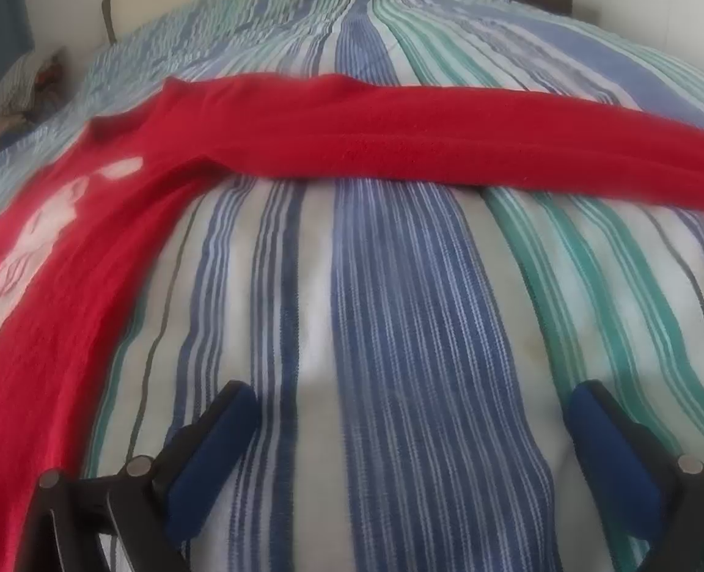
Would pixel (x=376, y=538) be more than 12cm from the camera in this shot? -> No
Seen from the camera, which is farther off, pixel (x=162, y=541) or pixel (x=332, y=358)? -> Pixel (x=332, y=358)
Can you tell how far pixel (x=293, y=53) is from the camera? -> 37cm
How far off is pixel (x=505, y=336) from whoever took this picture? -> 10cm
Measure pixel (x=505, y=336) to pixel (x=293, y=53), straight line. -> 41cm
